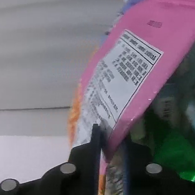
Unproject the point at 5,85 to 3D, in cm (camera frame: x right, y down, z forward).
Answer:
(-67.9, -7.7, 133.1)

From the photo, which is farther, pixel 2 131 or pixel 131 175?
pixel 2 131

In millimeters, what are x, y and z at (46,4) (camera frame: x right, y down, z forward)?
(-312, -547, 1046)

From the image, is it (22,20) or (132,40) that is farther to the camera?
(22,20)

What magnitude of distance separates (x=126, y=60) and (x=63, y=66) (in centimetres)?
123.7

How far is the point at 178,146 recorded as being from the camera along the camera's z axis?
0.141 m

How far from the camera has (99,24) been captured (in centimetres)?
114.7

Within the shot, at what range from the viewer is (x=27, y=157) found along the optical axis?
1.332m

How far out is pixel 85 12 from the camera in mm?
1096

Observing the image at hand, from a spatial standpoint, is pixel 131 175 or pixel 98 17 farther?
pixel 98 17

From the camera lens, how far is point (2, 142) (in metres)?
1.268

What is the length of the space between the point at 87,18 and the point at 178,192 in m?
1.179

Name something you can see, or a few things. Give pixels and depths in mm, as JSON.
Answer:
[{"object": "green chip bag", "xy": [168, 154], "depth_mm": 144}]

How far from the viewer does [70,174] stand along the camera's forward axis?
0.076 m

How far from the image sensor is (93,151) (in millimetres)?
94

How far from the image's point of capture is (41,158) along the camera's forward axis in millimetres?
1349

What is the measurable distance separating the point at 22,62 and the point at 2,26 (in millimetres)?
282
